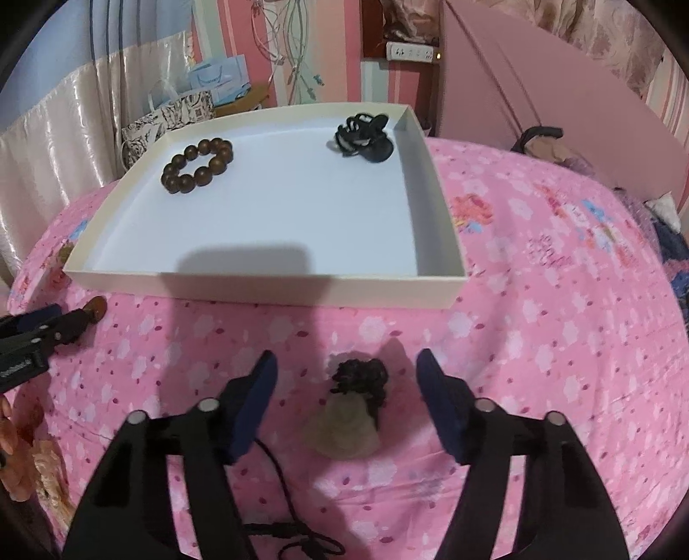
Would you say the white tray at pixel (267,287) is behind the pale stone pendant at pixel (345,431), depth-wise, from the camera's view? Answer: Yes
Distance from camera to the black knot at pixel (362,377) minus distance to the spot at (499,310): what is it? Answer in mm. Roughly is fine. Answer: -24 mm
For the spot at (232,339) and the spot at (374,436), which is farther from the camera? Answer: The spot at (232,339)
